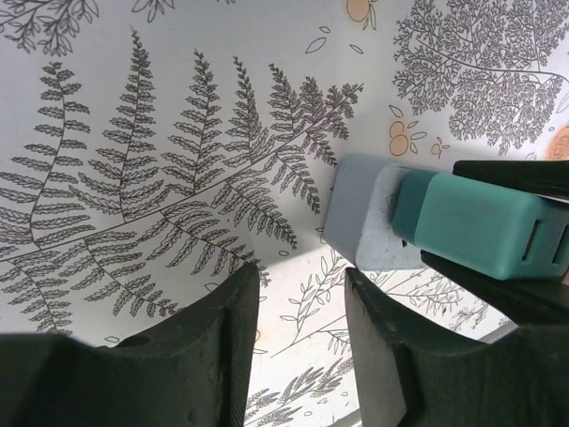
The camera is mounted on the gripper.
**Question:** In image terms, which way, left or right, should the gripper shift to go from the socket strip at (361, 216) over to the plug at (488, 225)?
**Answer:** right

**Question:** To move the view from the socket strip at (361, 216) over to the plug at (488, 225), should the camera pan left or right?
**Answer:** right

